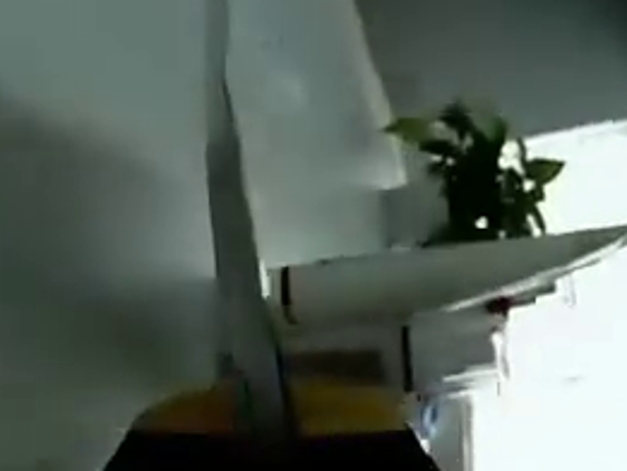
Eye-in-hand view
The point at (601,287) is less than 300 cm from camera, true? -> Yes.
